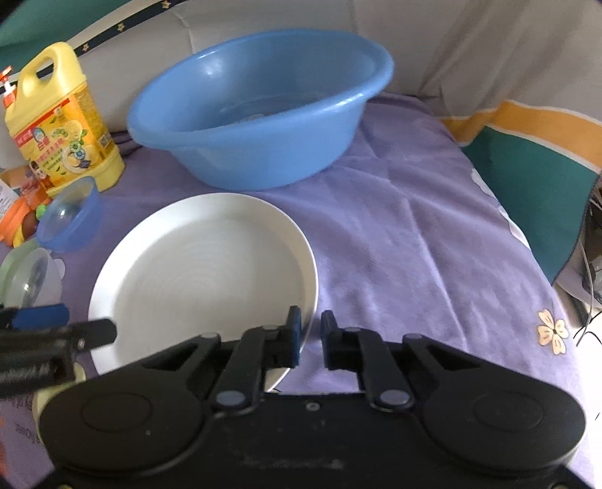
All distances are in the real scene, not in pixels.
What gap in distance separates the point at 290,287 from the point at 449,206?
0.146 meters

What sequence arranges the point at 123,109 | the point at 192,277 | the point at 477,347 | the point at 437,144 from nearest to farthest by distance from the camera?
the point at 477,347 < the point at 192,277 < the point at 437,144 < the point at 123,109

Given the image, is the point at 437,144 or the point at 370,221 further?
the point at 437,144

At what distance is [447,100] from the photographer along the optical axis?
33.1 centimetres

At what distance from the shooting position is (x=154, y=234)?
0.190 m

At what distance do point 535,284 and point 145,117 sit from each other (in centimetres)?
36.4

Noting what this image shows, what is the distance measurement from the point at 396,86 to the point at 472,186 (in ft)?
0.662

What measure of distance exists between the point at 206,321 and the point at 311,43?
325 mm

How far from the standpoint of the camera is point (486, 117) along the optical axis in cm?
30.9

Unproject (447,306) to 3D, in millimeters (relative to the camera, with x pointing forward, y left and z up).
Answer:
(160, -87, -37)

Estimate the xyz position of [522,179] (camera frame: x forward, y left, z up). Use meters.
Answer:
(0.274, -0.268, 0.088)

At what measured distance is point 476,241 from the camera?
18.6 centimetres

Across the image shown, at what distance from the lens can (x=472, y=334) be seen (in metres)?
0.146

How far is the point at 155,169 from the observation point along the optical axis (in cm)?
29.9

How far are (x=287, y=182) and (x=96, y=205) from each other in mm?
218

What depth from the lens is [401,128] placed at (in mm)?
283

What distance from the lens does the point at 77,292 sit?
0.202 metres

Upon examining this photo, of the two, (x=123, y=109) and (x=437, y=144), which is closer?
(x=437, y=144)

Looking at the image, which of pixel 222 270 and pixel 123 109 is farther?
pixel 123 109

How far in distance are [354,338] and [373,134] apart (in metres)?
0.246

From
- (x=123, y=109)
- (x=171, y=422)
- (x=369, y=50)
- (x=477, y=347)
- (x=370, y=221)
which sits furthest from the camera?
(x=123, y=109)

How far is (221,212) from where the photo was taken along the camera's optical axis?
19.5cm

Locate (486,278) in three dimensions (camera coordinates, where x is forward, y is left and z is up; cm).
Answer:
(16.7, -12.3, -2.2)
